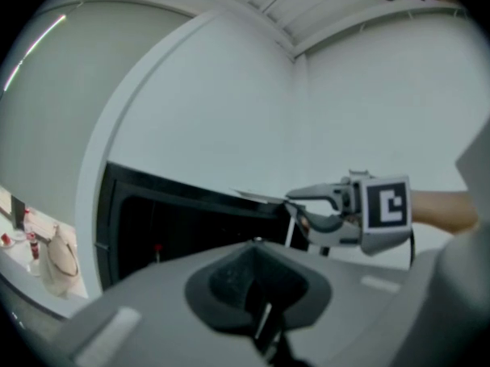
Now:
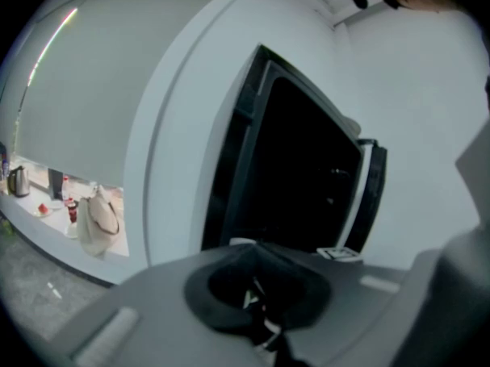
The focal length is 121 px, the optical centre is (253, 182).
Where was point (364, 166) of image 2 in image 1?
[288, 231]
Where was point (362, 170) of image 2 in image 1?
[286, 236]
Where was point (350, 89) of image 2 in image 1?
[302, 125]
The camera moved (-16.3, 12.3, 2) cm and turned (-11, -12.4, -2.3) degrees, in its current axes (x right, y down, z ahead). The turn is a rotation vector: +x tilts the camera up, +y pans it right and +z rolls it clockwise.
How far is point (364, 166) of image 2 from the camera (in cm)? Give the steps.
In image 1: (288, 231)
Lens distortion: too large to triangulate
Depth ~ 27.4 cm
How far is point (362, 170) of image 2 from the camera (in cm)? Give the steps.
In image 1: (286, 236)
Lens distortion: too large to triangulate
Depth ~ 27.5 cm
